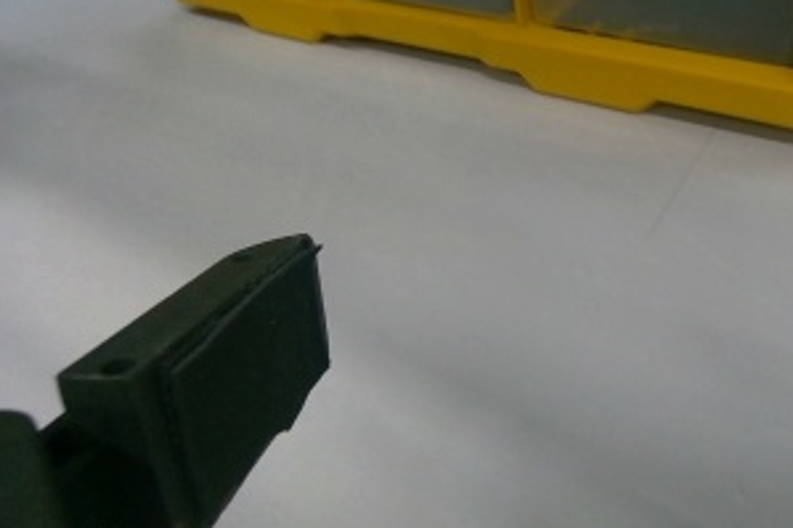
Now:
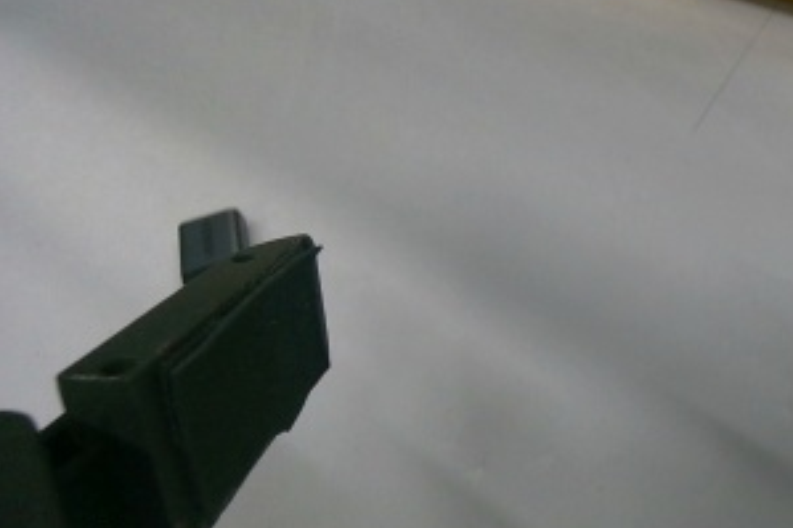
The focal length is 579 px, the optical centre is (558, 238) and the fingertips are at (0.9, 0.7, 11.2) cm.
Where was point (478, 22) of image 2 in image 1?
[455, 155]
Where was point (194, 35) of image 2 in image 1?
[204, 181]
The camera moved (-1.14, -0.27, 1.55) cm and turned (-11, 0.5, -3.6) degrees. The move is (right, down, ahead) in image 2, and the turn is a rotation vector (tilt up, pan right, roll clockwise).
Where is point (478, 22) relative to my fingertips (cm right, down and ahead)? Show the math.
Same point in image 1: (455, 155)
Lens distortion: small
Corrected for the turn = (455, 155) rotated by (11, -0.5, 3.6) degrees = (454, 30)
Shift in x = 454 - 478 = -24 px
Pixels from centre = 454 - 558 = -104 px
Depth = (focal length * move right - pixels from centre * move ahead) / shift = (579 * (-1.14) - (-104) * 1.55) / (-24) = (-660.06 - (-161.2)) / (-24) = -498.86 / (-24) = 20.8 cm
Right of the camera = (x - centre x) * depth / focal length = (478 - 558) * 20.8 / 579 = -2.9 cm
Down from the camera = (y - centre y) * depth / focal length = (22 - 238) * 20.8 / 579 = -7.8 cm
Offset = (right, down, depth) - fingertips = (-2.9, -7.8, 20.8) - (0.9, 0.7, 11.2) = (-3.8, -8.5, 9.6) cm
Would the fingertips close on that exact spot? no
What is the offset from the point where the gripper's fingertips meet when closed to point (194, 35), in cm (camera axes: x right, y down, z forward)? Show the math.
Same point in image 1: (204, 181)
Lens distortion: small
Corrected for the turn = (204, 181) rotated by (11, -0.5, 3.6) degrees = (190, 41)
Shift in y = 41 - 35 = 6 px, too small to triangulate
Depth by eye ~ 19.8 cm
Right of the camera ~ -12.6 cm
Down from the camera ~ -7.0 cm
Offset = (right, down, depth) - fingertips = (-12.6, -7.0, 19.8) - (0.9, 0.7, 11.2) = (-13.5, -7.7, 8.6) cm
Would the fingertips close on that exact spot? no
